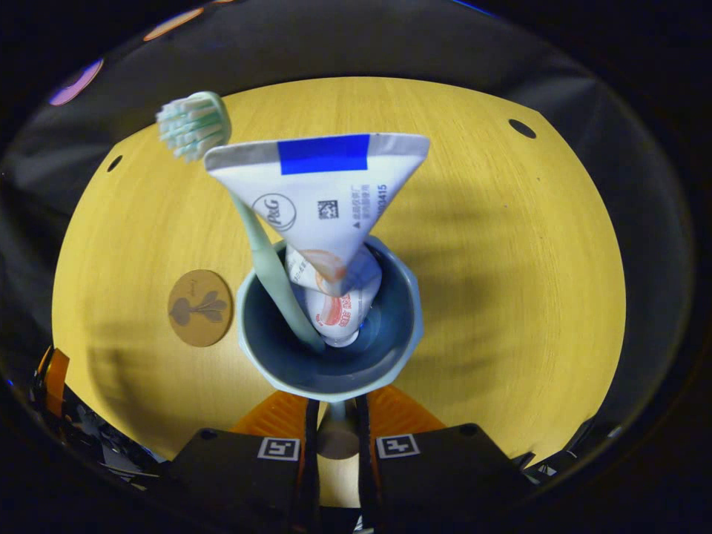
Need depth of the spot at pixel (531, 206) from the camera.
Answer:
0.198 m
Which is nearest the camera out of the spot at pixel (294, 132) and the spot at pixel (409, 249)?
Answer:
The spot at pixel (409, 249)
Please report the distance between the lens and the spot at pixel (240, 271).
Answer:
0.190 m
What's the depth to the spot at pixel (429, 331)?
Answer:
0.172 m
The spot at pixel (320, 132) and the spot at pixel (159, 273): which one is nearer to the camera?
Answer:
The spot at pixel (159, 273)
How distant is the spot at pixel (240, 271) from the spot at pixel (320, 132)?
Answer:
0.194 m
